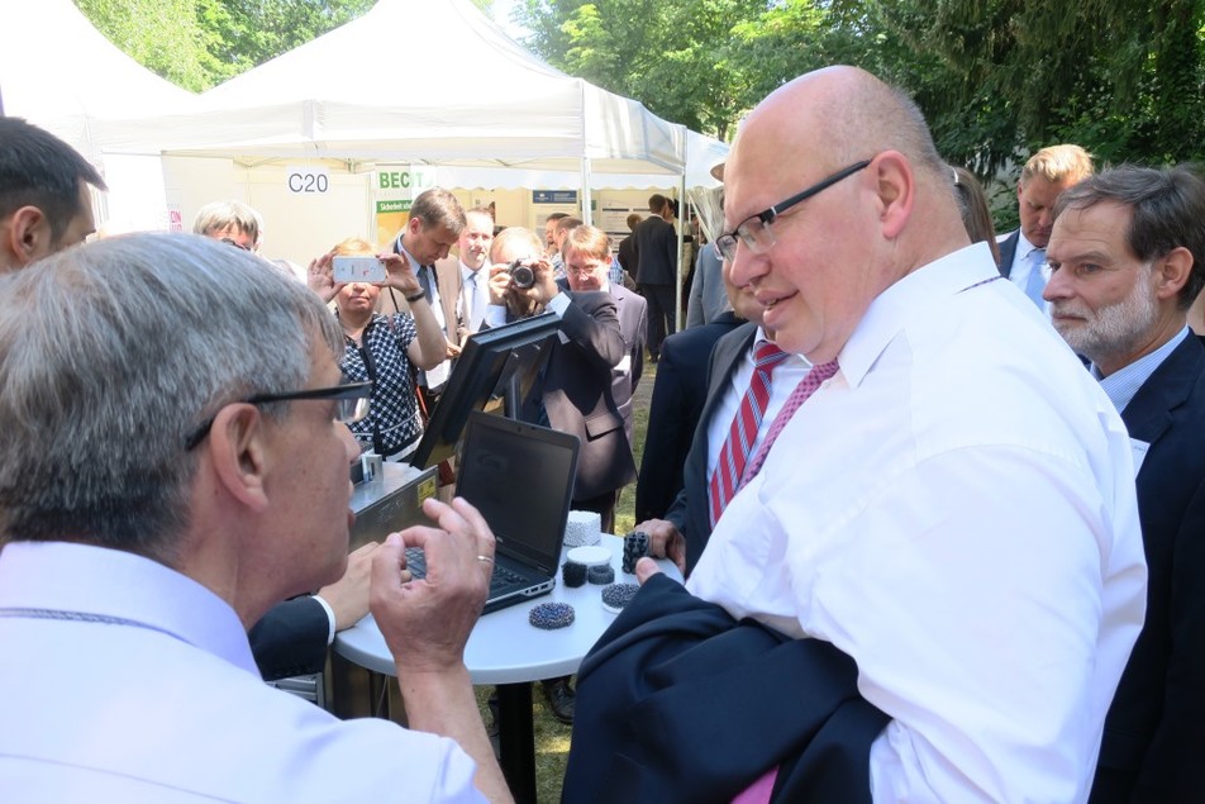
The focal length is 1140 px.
The laptop computer seen at (515, 502) lies at roughly 2.26 m from the camera.
The real-world length of the black monitor seen at (487, 381) comes to approximately 0.41 m.
The photo places the laptop keyboard seen at (495, 579) at a depth of 2.21 m.
In the real world, the longest dimension of the photographer holding camera seen at (570, 379) is about 1.38 m.
The laptop computer seen at (515, 502) has a width of 0.34 m.
Of the photographer holding camera seen at (570, 379) and the black monitor seen at (487, 381), the more distant from the viewpoint is the photographer holding camera.
By my estimate, the red striped tie seen at (743, 428) is 2.19 m from the camera.
